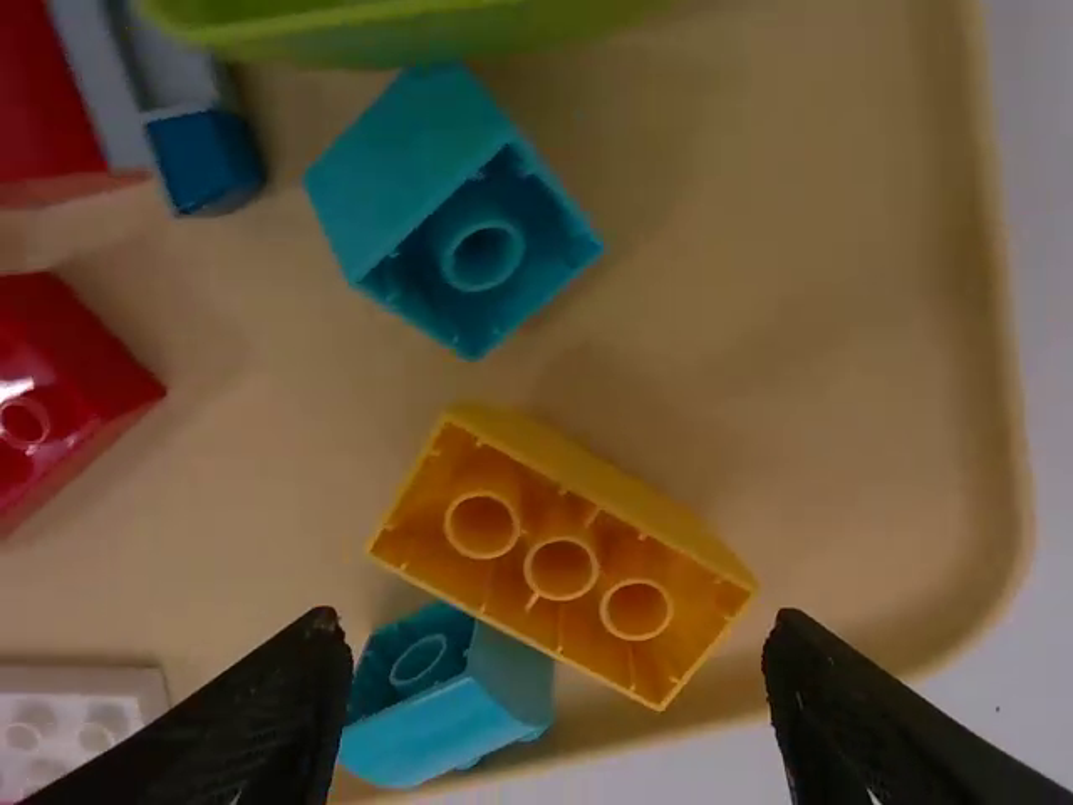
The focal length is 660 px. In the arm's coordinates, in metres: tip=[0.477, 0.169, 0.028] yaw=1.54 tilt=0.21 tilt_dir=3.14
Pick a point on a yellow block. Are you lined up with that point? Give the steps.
Yellow block: at (565, 555)
Where the gripper would land: (554, 581)
Gap right in the image: about 0.002 m
Gap up in the image: about 0.002 m
Image right, in the arm's axes = (cos(yaw), sin(yaw)) = (cos(1.54), sin(1.54)) = (0.031, 1.000)
Image up, in the arm's axes = (-sin(yaw), cos(yaw)) = (-1.000, 0.031)
Move = gap right * image right + gap up * image up = 0.002 * (0.031, 1.000) + 0.002 * (-1.000, 0.031) = (-0.002, 0.002) m
New position = tip + move = (0.477, 0.169) + (-0.002, 0.002) = (0.475, 0.171) m
Distance to move = sqrt((-0.002)^2 + 0.002^2) = 0.003 m
Lined up (within 0.02 m)? 0.003 < 0.02, so yes
